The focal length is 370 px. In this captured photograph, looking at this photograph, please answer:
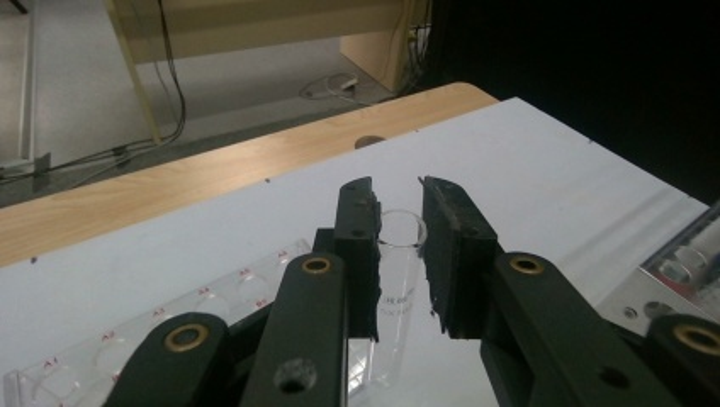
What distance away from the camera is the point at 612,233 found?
1.193ft

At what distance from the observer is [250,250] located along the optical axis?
0.316m

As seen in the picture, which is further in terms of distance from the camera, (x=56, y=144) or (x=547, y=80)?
(x=56, y=144)

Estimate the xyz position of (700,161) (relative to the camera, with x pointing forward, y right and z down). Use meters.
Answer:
(0.819, 0.763, -0.094)

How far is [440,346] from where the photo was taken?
0.267m

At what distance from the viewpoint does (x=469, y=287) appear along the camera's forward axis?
0.081m

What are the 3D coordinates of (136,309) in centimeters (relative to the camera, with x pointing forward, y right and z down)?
(27.0, -16.4, 7.8)

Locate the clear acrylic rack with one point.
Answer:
(124, 353)

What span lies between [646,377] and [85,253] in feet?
1.199

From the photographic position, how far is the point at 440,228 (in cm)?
9.0

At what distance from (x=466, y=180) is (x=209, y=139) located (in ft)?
4.571

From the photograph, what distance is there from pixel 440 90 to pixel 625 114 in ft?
2.078

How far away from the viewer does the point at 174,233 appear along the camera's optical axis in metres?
0.323

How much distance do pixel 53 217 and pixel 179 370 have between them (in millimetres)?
398

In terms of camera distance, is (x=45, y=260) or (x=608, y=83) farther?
(x=608, y=83)

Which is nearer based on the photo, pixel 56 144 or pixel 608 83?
pixel 608 83

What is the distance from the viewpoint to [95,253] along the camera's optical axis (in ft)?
0.990

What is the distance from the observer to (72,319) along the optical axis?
26.1 cm
